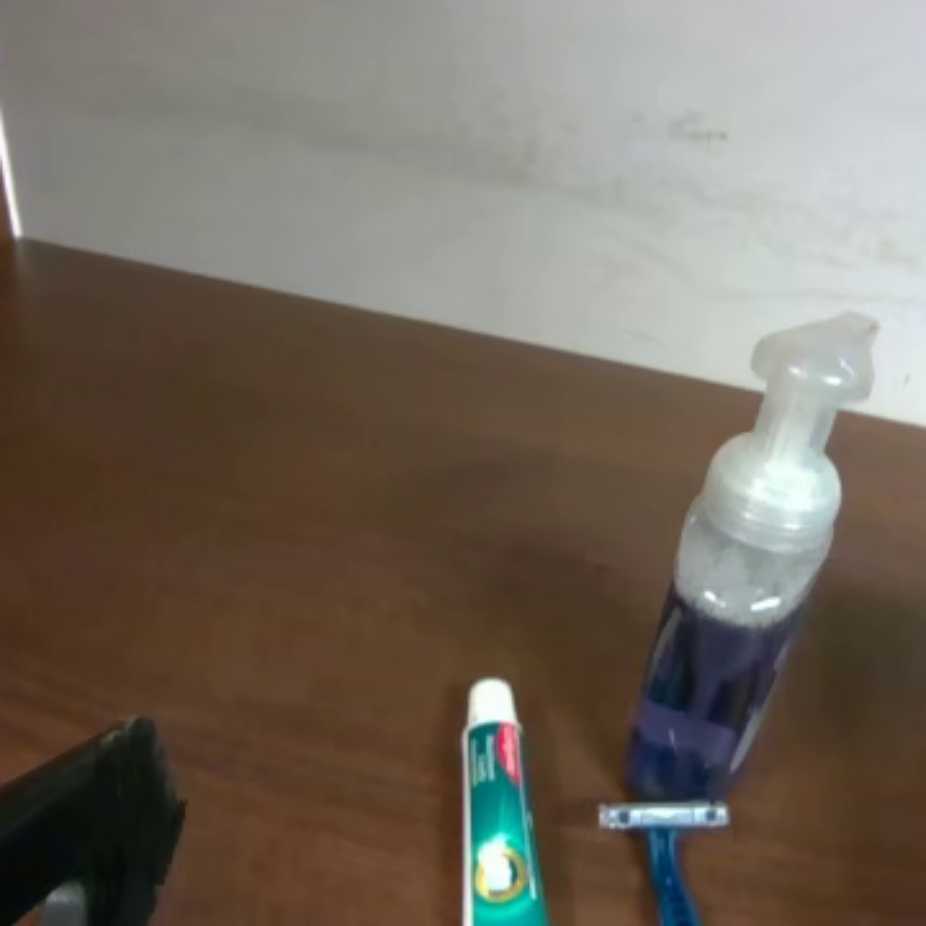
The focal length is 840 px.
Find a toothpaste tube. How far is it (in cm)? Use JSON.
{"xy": [510, 888], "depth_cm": 24.5}
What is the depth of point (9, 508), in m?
0.389
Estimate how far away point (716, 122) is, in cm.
54.5
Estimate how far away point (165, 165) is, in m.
0.620
